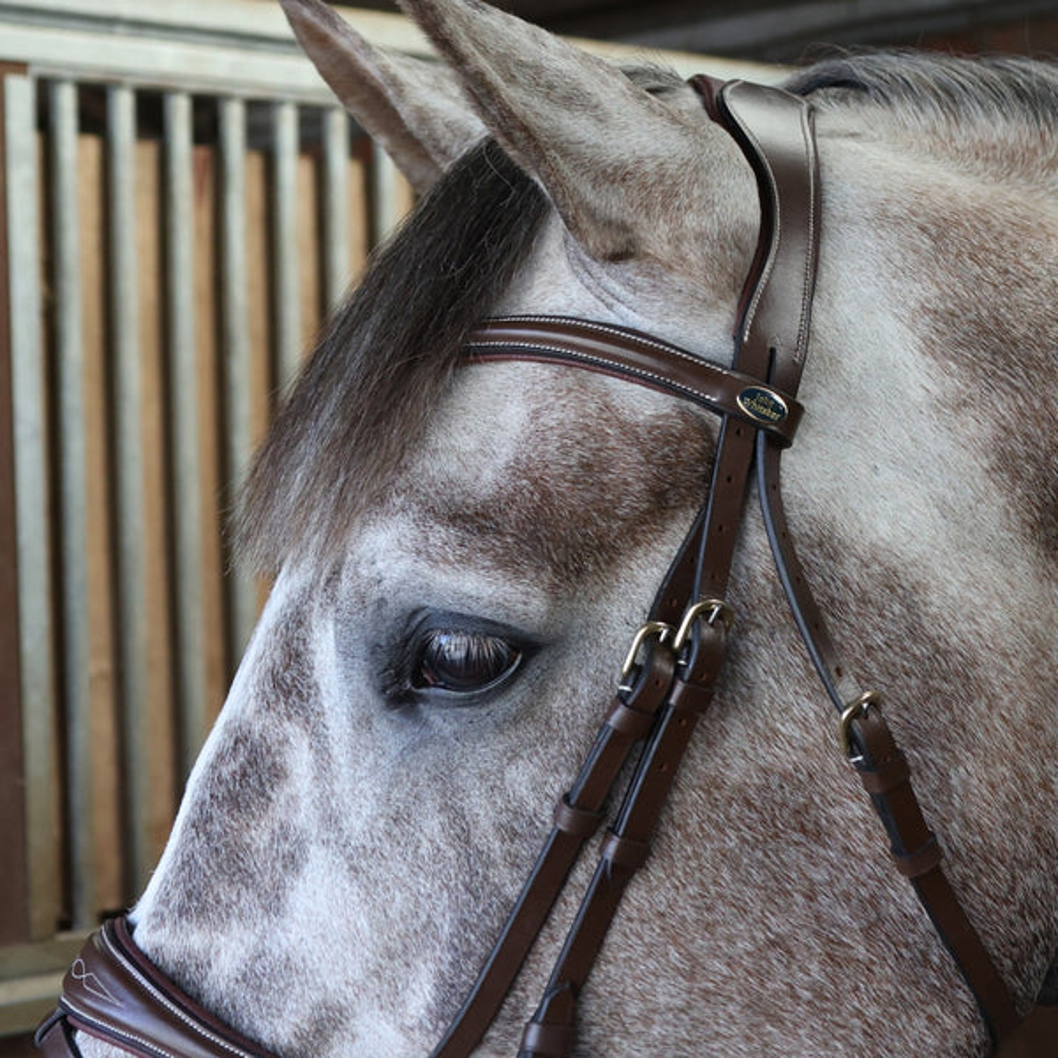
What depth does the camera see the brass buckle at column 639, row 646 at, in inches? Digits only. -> 28.6
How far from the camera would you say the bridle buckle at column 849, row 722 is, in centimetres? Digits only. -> 72.6
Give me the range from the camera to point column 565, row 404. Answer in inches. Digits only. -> 29.4
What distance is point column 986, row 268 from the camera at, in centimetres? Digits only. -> 78.3
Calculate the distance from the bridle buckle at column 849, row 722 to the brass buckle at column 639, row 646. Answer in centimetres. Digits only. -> 8.8
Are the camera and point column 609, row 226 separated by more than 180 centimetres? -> No
